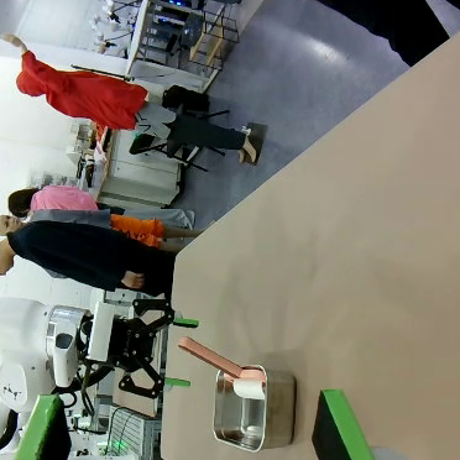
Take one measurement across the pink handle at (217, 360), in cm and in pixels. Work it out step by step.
Real size ~ 10.4 cm
Edge pixels: (180, 340), (241, 374)
Apparent size = sqrt((241 - 180)**2 + (374 - 340)**2) = 70 px
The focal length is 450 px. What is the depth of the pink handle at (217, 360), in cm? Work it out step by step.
Depth = focal length * real size / apparent size = 450 * 10.4 / 70 = 66.9 cm
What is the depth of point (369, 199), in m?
0.54
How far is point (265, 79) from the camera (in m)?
2.90
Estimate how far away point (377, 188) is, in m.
0.53
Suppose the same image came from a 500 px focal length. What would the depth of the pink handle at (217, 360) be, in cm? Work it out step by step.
Depth = focal length * real size / apparent size = 500 * 10.4 / 70 = 74.3 cm
